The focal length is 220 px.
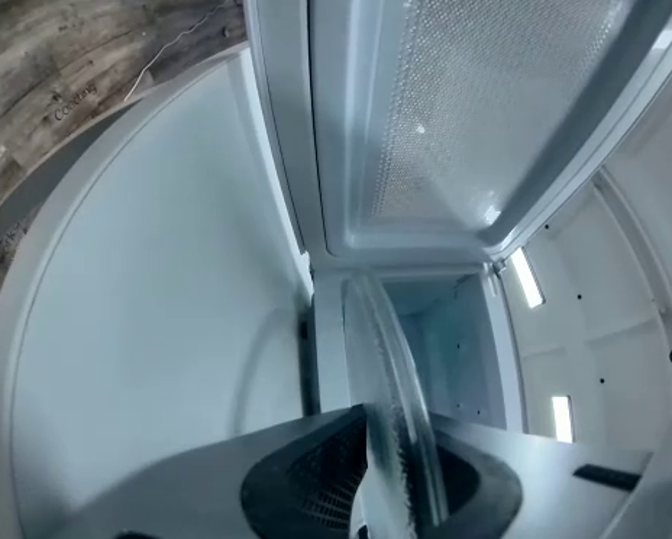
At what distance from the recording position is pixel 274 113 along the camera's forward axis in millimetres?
101

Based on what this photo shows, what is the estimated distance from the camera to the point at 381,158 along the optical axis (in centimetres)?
13.2

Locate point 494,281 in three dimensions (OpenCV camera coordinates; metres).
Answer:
(0.197, 0.012, 0.228)

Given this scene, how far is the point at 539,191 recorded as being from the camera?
12.9 cm

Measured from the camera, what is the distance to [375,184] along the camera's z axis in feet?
0.49

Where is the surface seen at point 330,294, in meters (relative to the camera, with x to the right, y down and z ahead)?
(-0.005, 0.026, 0.224)

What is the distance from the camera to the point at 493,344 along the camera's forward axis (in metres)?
0.20

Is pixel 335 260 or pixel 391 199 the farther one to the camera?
pixel 335 260

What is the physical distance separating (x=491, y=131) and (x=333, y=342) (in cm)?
21.3

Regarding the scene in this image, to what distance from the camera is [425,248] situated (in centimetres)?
19.6

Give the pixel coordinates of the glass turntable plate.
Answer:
(396, 410)

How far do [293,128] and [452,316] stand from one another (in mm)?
320

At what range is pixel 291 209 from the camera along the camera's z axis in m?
0.16

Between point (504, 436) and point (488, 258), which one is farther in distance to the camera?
point (488, 258)

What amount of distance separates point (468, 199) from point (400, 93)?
0.342 feet

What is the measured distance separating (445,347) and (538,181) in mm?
313

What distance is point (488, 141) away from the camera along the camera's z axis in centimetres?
11.3

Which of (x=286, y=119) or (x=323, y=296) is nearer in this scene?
(x=286, y=119)
